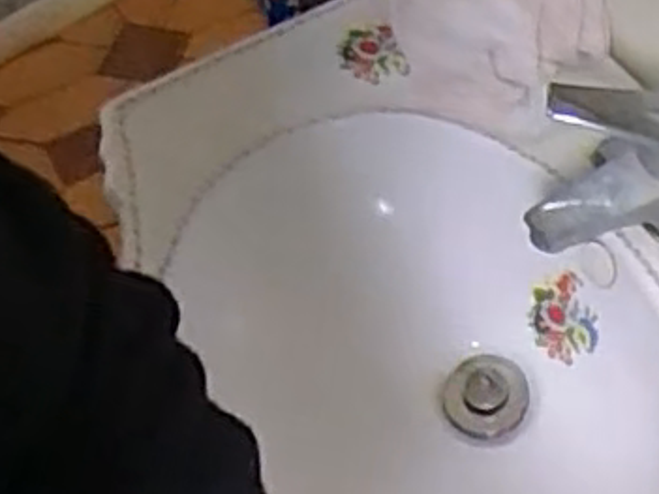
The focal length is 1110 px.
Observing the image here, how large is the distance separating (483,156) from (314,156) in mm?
121

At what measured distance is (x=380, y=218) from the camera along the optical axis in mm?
801

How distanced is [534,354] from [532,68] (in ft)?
0.654

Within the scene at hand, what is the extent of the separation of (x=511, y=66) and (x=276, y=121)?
0.178 metres

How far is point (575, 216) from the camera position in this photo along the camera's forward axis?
648 millimetres

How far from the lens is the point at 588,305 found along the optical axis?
2.440 ft

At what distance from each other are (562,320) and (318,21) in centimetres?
29.4

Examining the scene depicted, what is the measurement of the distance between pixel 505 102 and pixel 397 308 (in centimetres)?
16.6

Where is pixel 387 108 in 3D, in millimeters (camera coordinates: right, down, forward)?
(42, -100, 803)

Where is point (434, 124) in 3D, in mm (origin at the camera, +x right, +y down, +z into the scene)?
(74, -86, 786)

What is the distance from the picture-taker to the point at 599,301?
0.738m

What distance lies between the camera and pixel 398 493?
2.508ft

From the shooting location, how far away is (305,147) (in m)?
0.809

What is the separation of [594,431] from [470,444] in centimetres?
8.8

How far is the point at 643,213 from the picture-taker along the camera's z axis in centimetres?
64.8

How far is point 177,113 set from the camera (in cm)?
82.7

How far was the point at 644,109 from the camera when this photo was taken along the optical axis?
64.8 cm

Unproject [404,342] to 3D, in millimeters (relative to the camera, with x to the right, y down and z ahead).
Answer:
(54, 68, 797)
